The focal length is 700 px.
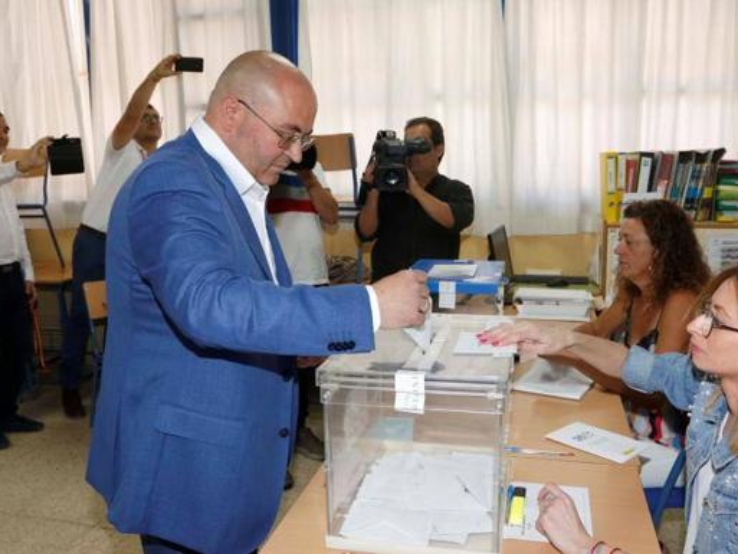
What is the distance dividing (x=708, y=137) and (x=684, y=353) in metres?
2.29

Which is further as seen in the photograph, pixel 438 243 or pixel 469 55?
pixel 469 55

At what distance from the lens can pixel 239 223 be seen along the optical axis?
128 centimetres

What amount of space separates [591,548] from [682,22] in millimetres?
3331

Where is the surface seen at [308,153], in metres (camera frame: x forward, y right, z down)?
(2.73, -0.24, -0.48)

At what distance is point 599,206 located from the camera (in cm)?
394

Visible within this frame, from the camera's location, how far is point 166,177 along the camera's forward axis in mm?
1171

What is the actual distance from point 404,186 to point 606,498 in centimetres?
146

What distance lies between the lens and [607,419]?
189cm

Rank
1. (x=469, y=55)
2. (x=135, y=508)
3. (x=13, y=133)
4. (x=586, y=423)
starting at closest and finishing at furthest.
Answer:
(x=135, y=508), (x=586, y=423), (x=469, y=55), (x=13, y=133)

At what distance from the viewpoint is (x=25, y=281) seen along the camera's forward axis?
12.5ft

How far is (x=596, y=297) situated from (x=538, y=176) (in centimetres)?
88

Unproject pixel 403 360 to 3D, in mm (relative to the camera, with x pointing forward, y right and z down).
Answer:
(1325, 66, 159)

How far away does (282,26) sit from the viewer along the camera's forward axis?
4.45m

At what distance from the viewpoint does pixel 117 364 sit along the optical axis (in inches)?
52.5

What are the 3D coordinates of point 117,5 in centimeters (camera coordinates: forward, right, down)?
(460, -165, -178)

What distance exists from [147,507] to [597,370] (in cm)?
136

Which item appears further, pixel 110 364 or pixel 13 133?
pixel 13 133

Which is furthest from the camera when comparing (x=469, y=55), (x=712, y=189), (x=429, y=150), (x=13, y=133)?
(x=13, y=133)

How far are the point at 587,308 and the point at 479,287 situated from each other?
0.95 meters

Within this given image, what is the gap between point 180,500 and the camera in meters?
1.29

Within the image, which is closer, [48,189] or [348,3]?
[348,3]

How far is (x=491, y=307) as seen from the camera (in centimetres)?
265
